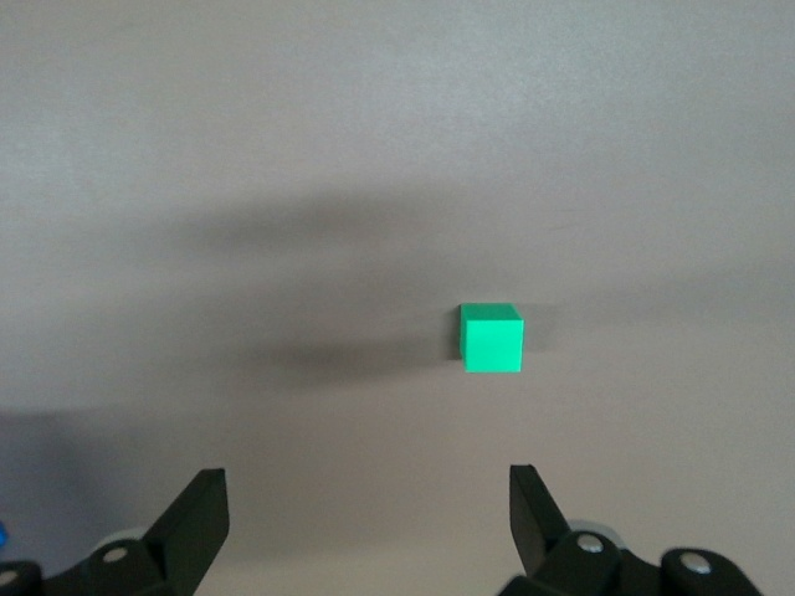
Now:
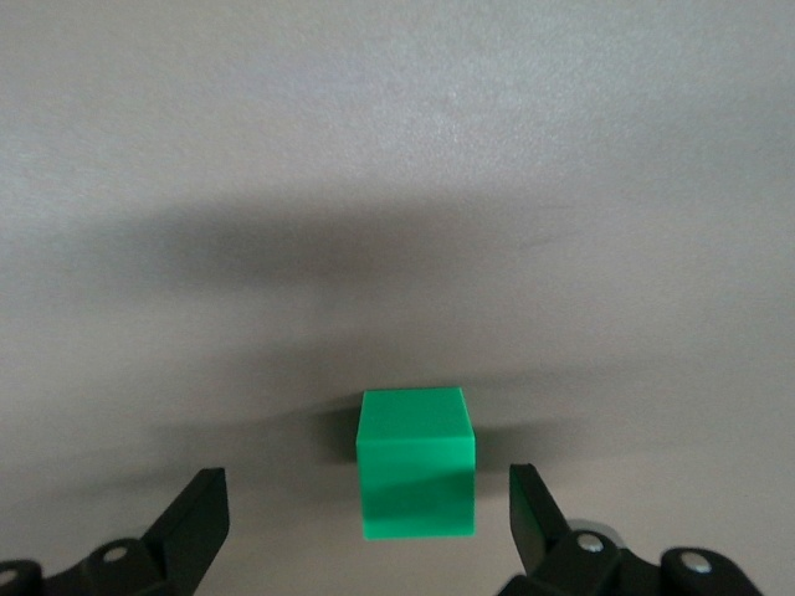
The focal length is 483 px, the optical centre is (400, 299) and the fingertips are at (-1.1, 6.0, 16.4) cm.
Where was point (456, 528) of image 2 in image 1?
[511, 366]
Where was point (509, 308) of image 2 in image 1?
[536, 261]
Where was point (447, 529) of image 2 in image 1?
[507, 367]
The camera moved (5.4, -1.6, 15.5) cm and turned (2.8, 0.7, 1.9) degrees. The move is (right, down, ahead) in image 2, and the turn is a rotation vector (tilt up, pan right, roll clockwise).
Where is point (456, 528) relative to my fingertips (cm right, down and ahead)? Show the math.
In image 1: (511, 366)
Lens distortion: small
Without the rotation = (511, 366) rotated by (-2.8, -0.7, -1.9) degrees = (508, 386)
Shift in y = 386 - 528 = -142 px
Pixels from centre = 386 - 299 = 87 px
Depth = (focal length * move down - pixels from centre * move ahead) / shift = (483 * (-1.6) - 87 * 15.5) / (-142) = (-772.8 - 1348.5) / (-142) = -2121.3 / (-142) = 14.9 cm
Right of the camera = (x - centre x) * depth / focal length = (456 - 400) * 14.9 / 483 = 1.7 cm
Down from the camera = (y - centre y) * depth / focal length = (528 - 299) * 14.9 / 483 = 7.1 cm
From the fingertips = (right, down, depth) - fingertips = (1.7, 7.1, 14.9) - (-1.1, 6.0, 16.4) = (2.8, 1.1, -1.5) cm
Is that point where the fingertips would close? maybe
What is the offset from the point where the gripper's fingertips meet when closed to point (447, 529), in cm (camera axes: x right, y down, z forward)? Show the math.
In image 1: (507, 367)
Lens distortion: small
Without the rotation = (507, 367) rotated by (-2.8, -0.7, -1.9) degrees = (504, 388)
Shift in y = 388 - 529 = -141 px
Pixels from centre = 388 - 299 = 89 px
Depth = (focal length * move down - pixels from centre * move ahead) / shift = (483 * (-1.6) - 89 * 15.5) / (-141) = (-772.8 - 1379.5) / (-141) = -2152.3 / (-141) = 15.3 cm
Right of the camera = (x - centre x) * depth / focal length = (447 - 400) * 15.3 / 483 = 1.5 cm
Down from the camera = (y - centre y) * depth / focal length = (529 - 299) * 15.3 / 483 = 7.3 cm
From the fingertips = (right, down, depth) - fingertips = (1.5, 7.3, 15.3) - (-1.1, 6.0, 16.4) = (2.6, 1.3, -1.1) cm
Is that point where the fingertips would close? maybe
